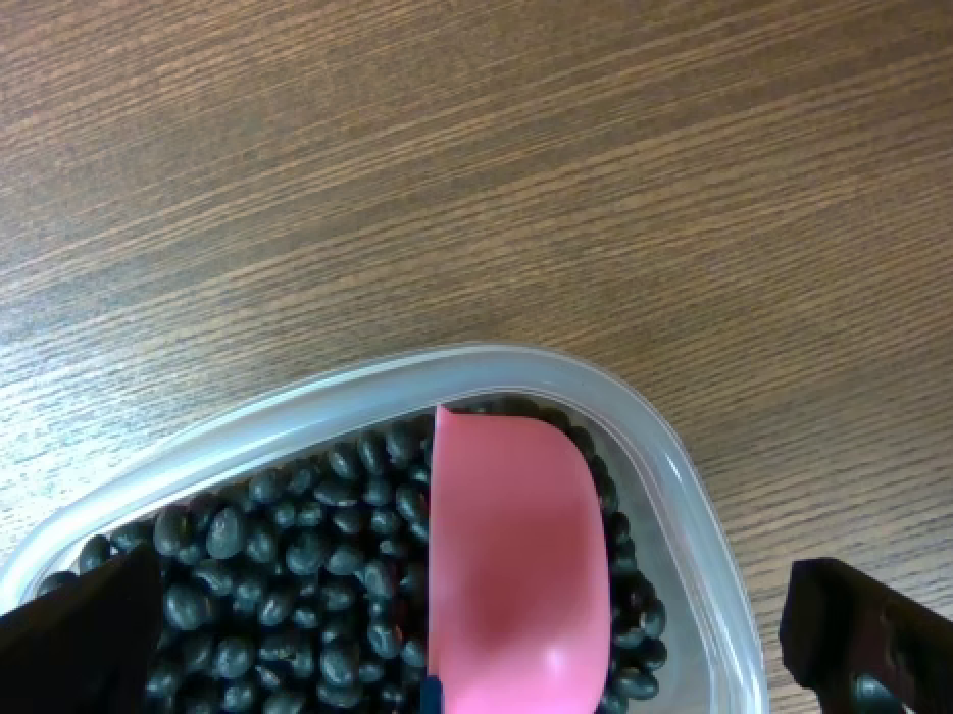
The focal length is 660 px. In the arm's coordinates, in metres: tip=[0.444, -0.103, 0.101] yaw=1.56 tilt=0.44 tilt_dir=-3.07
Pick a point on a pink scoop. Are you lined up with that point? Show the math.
Pink scoop: at (519, 553)
Spot straight below the gripper: (490, 522)
Error right in the image ≈ 0.005 m
Error up in the image ≈ -0.006 m
Image right, in the arm's axes = (cos(yaw), sin(yaw)) = (cos(1.56), sin(1.56)) = (0.011, 1.000)
Image up, in the arm's axes = (-sin(yaw), cos(yaw)) = (-1.000, 0.011)
Move = error right × image right + error up × image up = 0.005 × (0.011, 1.000) + (-0.006) × (-1.000, 0.011) = (0.006, 0.005) m
Goal = tip + move = (0.444, -0.103) + (0.006, 0.005) = (0.450, -0.098) m
Distance to move = √(0.006² + 0.005²) = 0.008 m
Lined up (within 0.02 m)? 0.008 < 0.02, so yes
